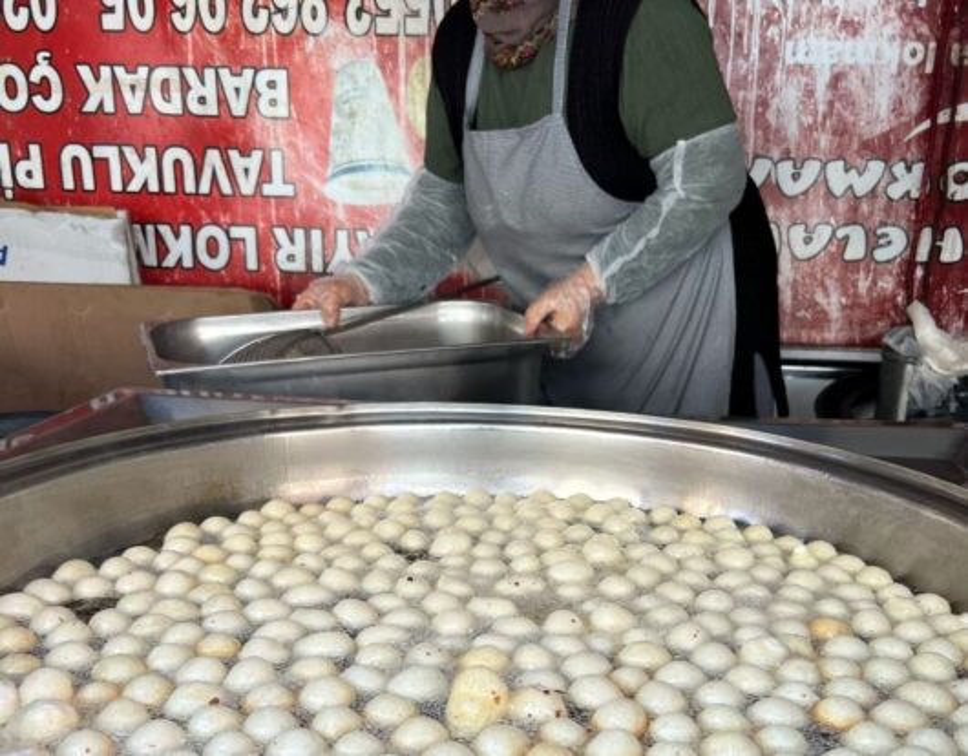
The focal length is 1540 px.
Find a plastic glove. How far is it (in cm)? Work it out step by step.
Position in the image: (567, 307)
Opposite edges: (528, 335), (596, 278)
Size in the image = √((596 - 528)² + (335 - 278)²) = 89 px
Physical size ≈ 11.5 cm
Distance = focal length · physical size / size in the image = 1540 · 11.5 / 89 = 199.0 cm
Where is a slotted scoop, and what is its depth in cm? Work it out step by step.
Position in the image: (322, 335)
Opposite edges: (220, 364), (497, 280)
Size in the image = √((497 - 220)² + (364 - 280)²) = 289 px
Physical size ≈ 37.7 cm
Distance = focal length · physical size / size in the image = 1540 · 37.7 / 289 = 200.9 cm
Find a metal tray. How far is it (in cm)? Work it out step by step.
Position in the image: (364, 357)
Opposite edges: (148, 353), (543, 357)
Size in the image = √((543 - 148)² + (357 - 353)²) = 395 px
Physical size ≈ 47.9 cm
Distance = focal length · physical size / size in the image = 1540 · 47.9 / 395 = 186.7 cm
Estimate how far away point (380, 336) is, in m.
2.125
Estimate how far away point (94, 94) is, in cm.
289.2
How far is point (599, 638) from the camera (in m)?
1.482
